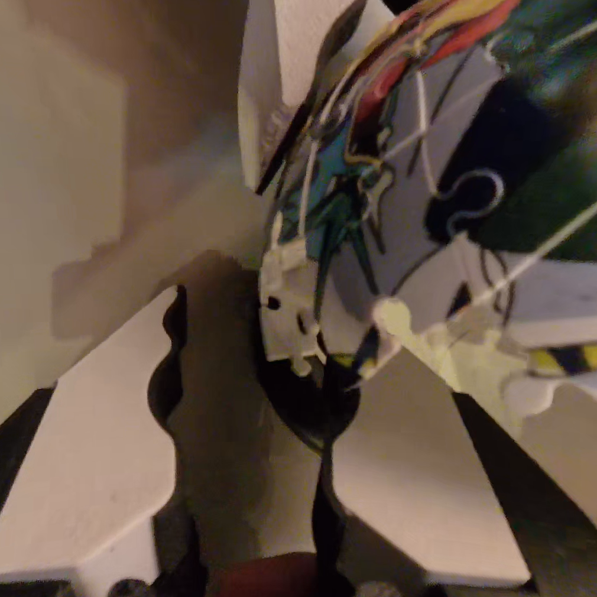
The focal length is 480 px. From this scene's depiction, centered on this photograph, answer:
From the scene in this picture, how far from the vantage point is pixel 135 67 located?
17.7 centimetres

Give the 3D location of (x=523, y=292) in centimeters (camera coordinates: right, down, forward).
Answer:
(2.6, 0.0, 6.1)

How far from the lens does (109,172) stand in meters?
0.158

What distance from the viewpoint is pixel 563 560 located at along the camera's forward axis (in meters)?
0.065

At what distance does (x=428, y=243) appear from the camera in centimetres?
6.7

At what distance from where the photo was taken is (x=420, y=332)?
0.067 meters

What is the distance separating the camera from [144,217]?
158mm

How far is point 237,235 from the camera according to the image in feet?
0.562

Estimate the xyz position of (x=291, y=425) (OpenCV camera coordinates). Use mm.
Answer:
(-4, 43, 154)

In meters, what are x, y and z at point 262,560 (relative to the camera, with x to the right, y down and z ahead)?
(-0.012, 0.078, 0.135)

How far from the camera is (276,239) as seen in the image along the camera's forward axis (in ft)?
0.309

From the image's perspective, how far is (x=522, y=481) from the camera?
0.077m
